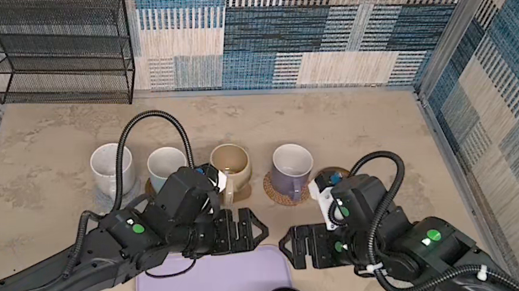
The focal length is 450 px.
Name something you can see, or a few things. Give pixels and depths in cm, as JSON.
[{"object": "black wire shelf rack", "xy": [37, 36], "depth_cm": 111.5}]
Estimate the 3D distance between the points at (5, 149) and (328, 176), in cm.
79.8
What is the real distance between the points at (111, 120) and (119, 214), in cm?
60.6
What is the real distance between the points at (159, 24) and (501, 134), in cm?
80.6
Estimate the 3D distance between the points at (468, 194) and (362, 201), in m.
0.665
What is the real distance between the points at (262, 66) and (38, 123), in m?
0.612
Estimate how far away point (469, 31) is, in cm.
107.1
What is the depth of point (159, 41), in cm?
114.4
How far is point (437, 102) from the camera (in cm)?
121.6
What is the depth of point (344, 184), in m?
0.622
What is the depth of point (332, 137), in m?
1.125
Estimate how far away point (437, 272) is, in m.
0.511
